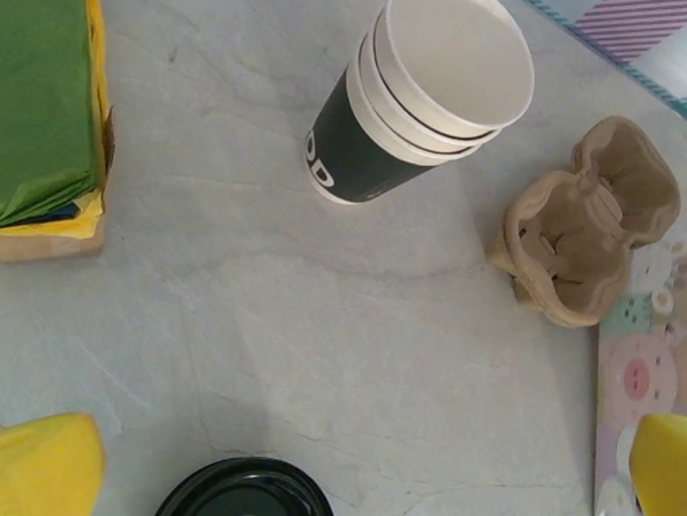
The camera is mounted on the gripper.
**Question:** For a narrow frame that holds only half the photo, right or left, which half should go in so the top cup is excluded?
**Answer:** Left

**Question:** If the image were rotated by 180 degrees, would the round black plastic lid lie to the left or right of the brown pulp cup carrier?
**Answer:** Right

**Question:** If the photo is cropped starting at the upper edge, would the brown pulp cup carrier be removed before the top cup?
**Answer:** No

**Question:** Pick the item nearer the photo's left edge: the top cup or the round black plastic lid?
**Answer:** The round black plastic lid

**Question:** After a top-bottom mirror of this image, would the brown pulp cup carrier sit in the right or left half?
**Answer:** Right

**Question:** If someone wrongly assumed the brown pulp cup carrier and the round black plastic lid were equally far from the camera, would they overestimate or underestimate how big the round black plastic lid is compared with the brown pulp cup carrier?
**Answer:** Overestimate

